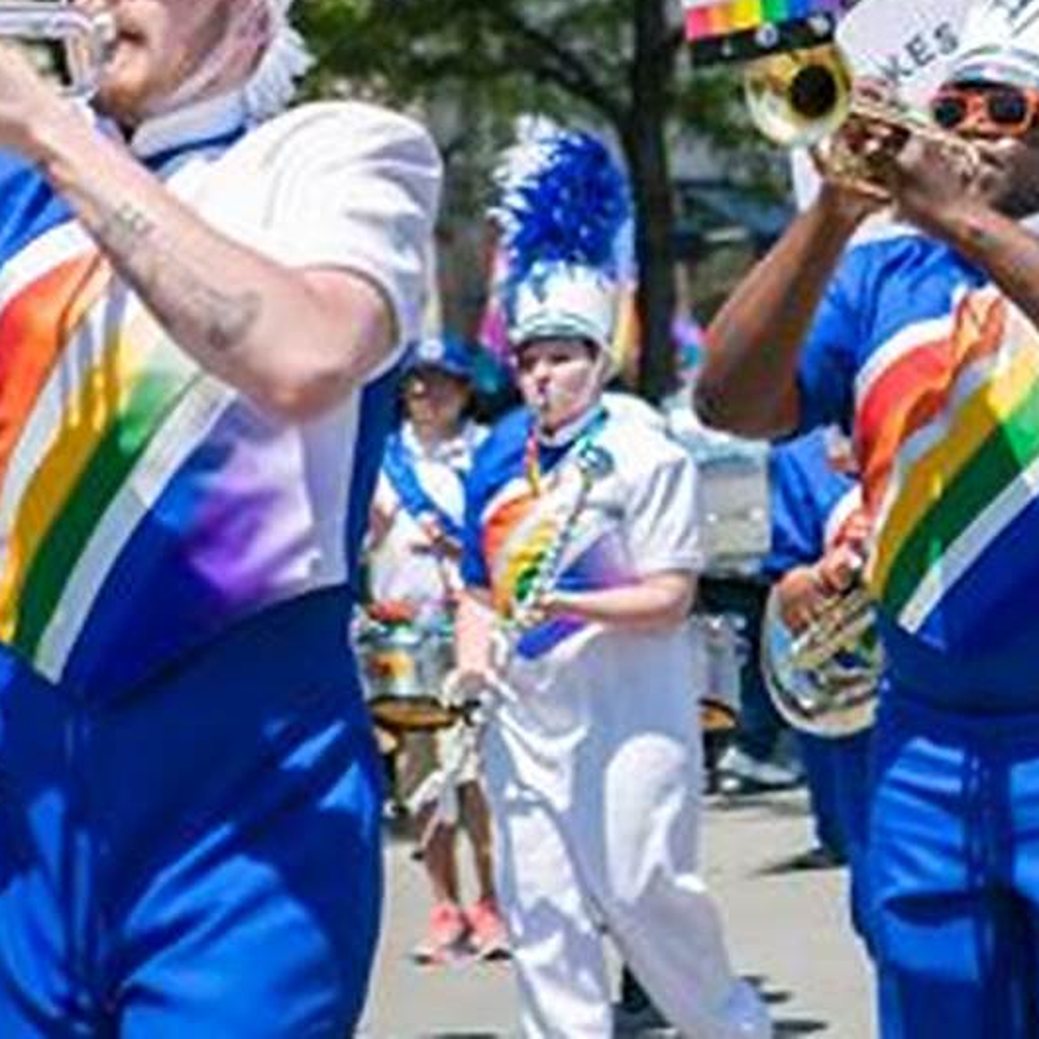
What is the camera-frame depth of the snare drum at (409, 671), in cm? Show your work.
Edge pixels: (403, 623), (403, 734)
Actual size across the line of sight ≈ 29.0 cm
Apparent size = 734 - 623 = 111 px
Focal length ≈ 4490 px
Depth = focal length * actual size / apparent size = 4490 * 29.0 / 111 = 1173.1 cm
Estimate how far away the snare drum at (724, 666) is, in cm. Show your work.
Edge pixels: (719, 613), (728, 732)
Actual size across the line of sight ≈ 29.7 cm
Apparent size = sqrt((728 - 719)^2 + (732 - 613)^2) = 119 px
Depth = focal length * actual size / apparent size = 4490 * 29.7 / 119 = 1120.6 cm
